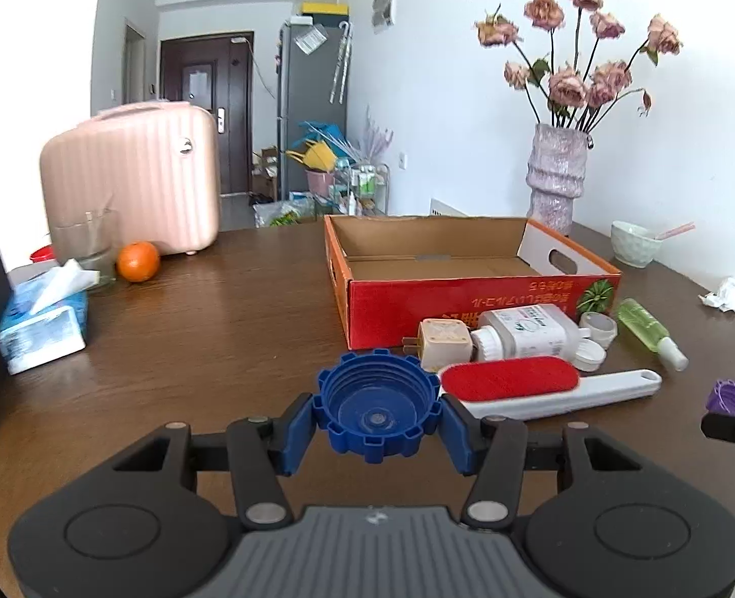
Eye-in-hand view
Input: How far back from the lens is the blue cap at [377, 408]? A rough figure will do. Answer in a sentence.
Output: Relative to the camera, the blue cap at [377, 408] sits at a depth of 15cm.
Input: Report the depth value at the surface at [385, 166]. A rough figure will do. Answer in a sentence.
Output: Along the camera's viewing axis, the surface at [385, 166] is 221cm out.
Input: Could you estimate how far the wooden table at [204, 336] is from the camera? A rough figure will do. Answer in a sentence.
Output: The camera is separated from the wooden table at [204, 336] by 36cm.
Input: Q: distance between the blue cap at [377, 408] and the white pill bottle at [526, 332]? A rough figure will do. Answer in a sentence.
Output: As the crow flies, the blue cap at [377, 408] to the white pill bottle at [526, 332] is 21cm.
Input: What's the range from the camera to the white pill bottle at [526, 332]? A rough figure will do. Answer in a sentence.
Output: The depth of the white pill bottle at [526, 332] is 31cm.
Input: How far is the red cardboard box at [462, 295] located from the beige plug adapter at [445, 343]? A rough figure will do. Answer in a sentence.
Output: The actual distance between the red cardboard box at [462, 295] and the beige plug adapter at [445, 343] is close to 6cm.
